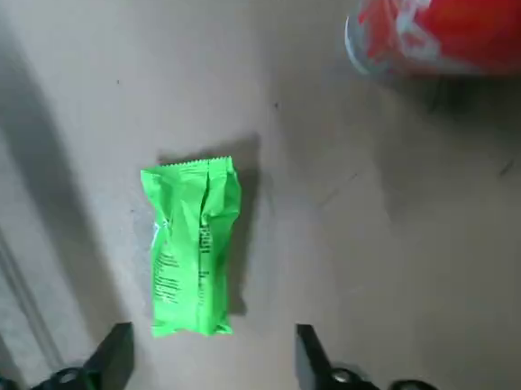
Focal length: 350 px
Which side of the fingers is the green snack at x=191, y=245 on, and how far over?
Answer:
Left: 1.7 centimeters
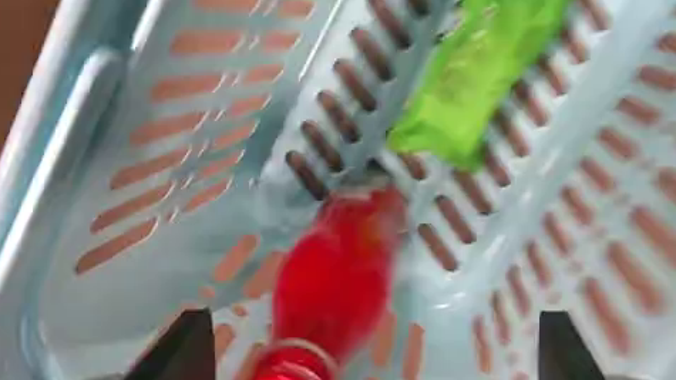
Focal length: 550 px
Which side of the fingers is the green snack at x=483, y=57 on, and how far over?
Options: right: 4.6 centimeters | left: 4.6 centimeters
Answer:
right: 4.6 centimeters
